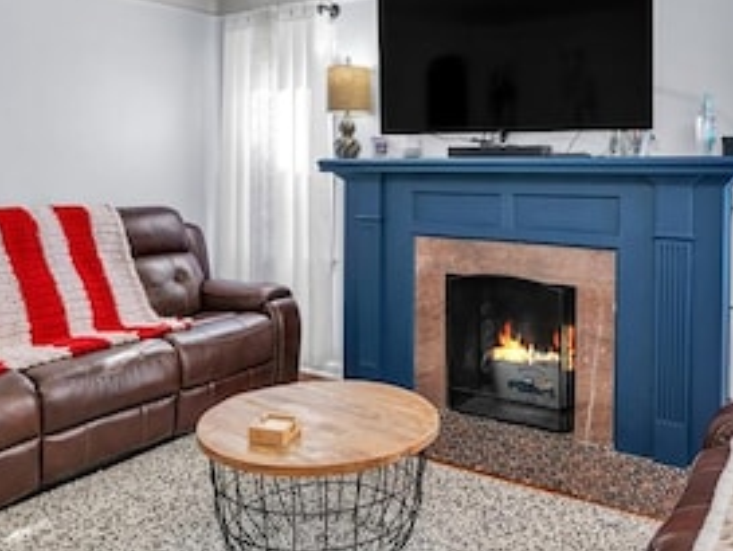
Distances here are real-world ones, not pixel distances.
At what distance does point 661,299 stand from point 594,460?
2.38 feet

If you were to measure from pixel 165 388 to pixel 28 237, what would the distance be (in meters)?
1.04

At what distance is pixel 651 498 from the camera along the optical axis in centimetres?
282

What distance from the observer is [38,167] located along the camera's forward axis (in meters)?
4.10

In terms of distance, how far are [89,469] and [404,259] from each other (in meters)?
1.69

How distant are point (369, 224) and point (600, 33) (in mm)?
1545

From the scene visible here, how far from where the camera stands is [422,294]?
384cm

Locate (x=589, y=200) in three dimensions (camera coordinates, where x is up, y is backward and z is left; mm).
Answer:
(341, -3203, -991)

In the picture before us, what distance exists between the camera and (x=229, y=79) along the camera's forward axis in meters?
4.81

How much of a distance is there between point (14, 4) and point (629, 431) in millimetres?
3669

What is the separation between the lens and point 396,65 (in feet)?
12.4

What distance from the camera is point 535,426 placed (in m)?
3.58

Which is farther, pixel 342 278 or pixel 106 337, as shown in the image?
pixel 342 278

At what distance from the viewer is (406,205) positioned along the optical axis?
3833 mm

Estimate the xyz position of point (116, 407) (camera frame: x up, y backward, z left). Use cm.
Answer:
(-51, -321, 100)

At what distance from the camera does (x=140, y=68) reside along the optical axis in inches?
178

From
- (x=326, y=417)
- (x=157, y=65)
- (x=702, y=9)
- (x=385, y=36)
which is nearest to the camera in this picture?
(x=326, y=417)

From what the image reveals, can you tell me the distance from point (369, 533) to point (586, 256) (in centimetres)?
148

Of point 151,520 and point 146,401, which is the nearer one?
point 151,520

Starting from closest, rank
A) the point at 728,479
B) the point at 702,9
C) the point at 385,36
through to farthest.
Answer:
the point at 728,479 → the point at 702,9 → the point at 385,36

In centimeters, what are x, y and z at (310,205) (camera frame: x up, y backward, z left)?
(45, -460, 34)

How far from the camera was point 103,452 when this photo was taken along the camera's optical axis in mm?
3195

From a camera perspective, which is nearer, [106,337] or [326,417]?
[326,417]
